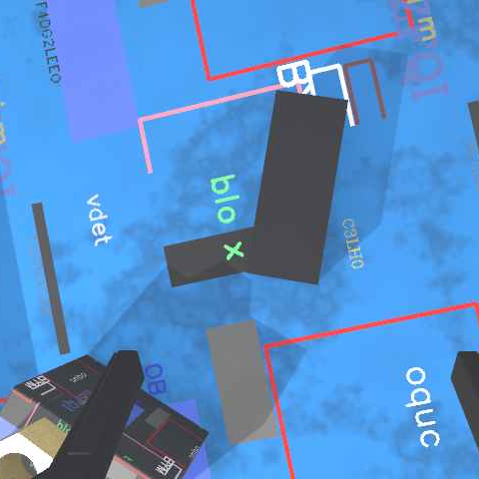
Query: Suppose you drive the end effector forward by 1.8 centimeters. Would you still come up short of the nut?
[A] No [B] Yes
Result: [B] Yes
Query: How far is the spot at (373, 94) beyond where the jaws currently end, along the gripper axis?
[A] 21.2 centimeters [B] 14.6 centimeters [C] 10.1 centimeters
Result: [A] 21.2 centimeters
Query: I'm aiming for the nut: left or right from here?
[A] right [B] left
Result: [B] left
Query: After going 2.8 centimeters forward, am I still short of the box located at (143, 441)?
[A] Yes [B] No
Result: [A] Yes
Query: Which way should you move, and how far in each direction, so you point directly at the spot at (373, 94)?
[A] left: 5.5 centimeters / down: 4.5 centimeters [B] right: 5.5 centimeters / down: 4.5 centimeters [C] right: 5.5 centimeters / up: 4.5 centimeters [D] left: 5.5 centimeters / up: 4.5 centimeters
Result: [C] right: 5.5 centimeters / up: 4.5 centimeters
Query: Is the box located at (143, 441) on the left or right of the gripper as seen in the photo?
[A] left [B] right
Result: [A] left
Query: Does the spot at (44, 418) sit on the left-hand side of the gripper in this picture?
[A] Yes [B] No
Result: [A] Yes
